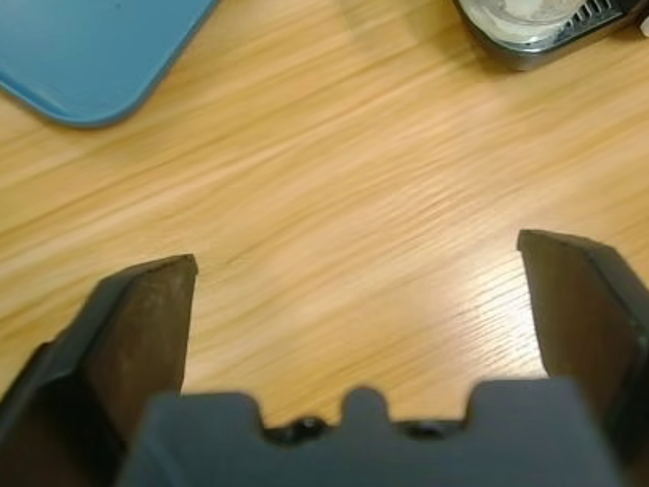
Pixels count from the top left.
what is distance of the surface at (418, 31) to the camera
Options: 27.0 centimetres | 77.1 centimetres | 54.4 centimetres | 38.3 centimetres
27.0 centimetres
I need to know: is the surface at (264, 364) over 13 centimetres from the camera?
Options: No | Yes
Yes
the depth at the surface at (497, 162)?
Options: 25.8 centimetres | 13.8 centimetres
25.8 centimetres
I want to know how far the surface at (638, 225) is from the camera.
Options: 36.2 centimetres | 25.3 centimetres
25.3 centimetres
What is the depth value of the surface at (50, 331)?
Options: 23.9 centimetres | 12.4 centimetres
23.9 centimetres
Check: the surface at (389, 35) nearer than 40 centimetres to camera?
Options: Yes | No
Yes
